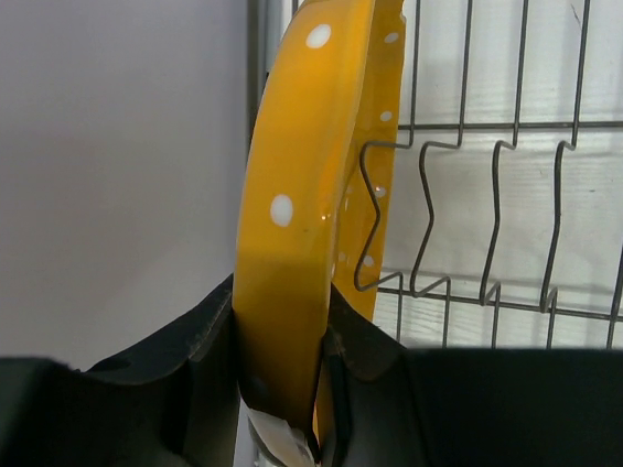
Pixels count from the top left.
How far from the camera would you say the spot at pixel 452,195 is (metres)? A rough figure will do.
0.29 metres.
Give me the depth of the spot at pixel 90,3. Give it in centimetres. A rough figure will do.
20 centimetres.
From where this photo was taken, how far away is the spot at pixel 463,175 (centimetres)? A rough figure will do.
29 centimetres.
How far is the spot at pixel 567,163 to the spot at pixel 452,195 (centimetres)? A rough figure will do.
7 centimetres.
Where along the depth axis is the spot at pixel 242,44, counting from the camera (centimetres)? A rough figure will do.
32 centimetres.
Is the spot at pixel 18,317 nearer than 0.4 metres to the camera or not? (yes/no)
Yes.
